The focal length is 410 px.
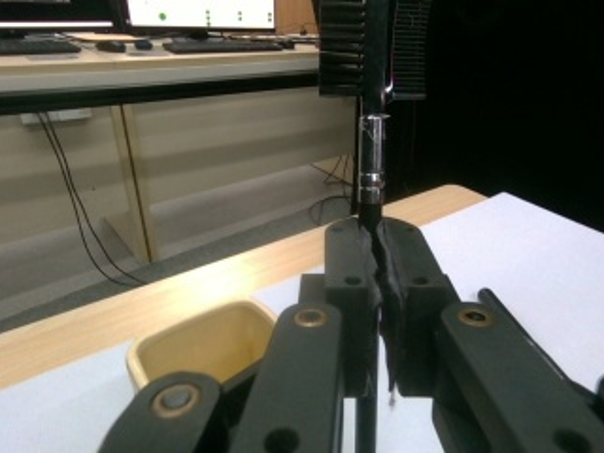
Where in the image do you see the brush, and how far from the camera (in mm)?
(370, 142), 101 mm

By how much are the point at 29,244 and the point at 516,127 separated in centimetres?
175.9

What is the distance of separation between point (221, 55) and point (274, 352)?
1.51 m

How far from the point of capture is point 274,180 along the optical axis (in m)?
1.98

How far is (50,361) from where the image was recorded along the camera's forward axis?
15.02 inches

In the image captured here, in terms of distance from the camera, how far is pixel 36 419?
30.6 centimetres

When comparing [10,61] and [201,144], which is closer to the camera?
[10,61]

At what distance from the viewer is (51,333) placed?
0.41m

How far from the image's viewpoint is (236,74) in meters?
1.13

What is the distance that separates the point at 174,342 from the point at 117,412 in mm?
117

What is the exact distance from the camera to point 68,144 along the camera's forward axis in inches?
49.75

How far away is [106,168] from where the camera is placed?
1364 mm

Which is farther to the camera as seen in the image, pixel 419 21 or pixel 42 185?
pixel 42 185

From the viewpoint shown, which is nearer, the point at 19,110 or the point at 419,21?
the point at 419,21

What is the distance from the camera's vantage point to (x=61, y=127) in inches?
48.60

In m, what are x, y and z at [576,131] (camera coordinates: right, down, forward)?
(0.730, -0.254, 1.033)

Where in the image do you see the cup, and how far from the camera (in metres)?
(204, 344), 0.256 metres

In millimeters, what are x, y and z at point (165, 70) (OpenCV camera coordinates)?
(-348, -399, 1071)

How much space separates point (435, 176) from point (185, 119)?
3.096ft
